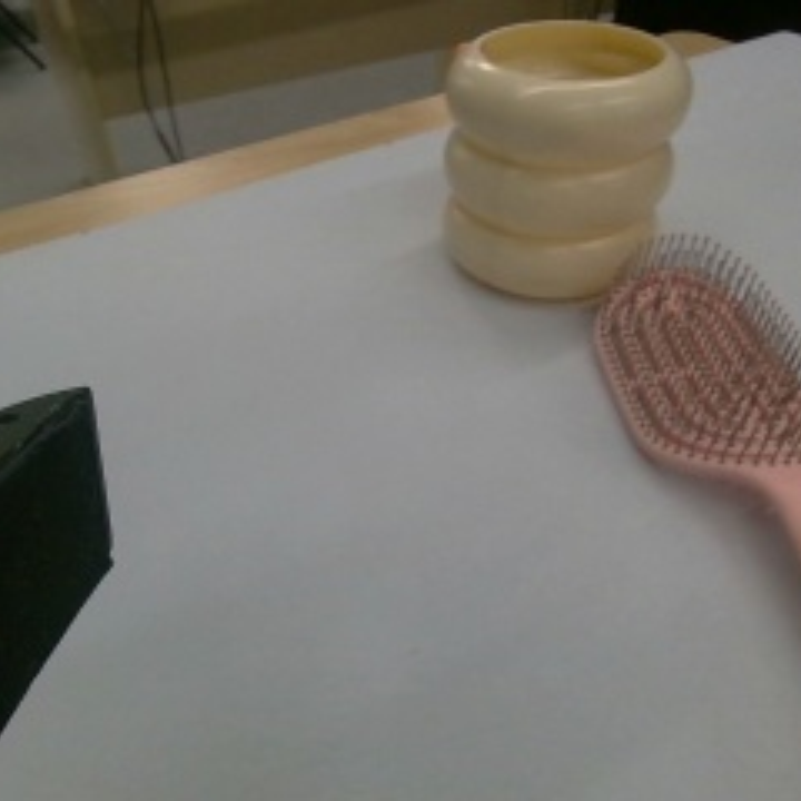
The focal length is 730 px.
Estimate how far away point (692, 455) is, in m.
0.255
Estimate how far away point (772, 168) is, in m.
0.432
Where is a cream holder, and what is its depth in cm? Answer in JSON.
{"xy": [569, 91], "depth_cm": 27.7}
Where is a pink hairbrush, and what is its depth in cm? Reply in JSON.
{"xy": [725, 388], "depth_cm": 28.0}
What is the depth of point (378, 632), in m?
0.220
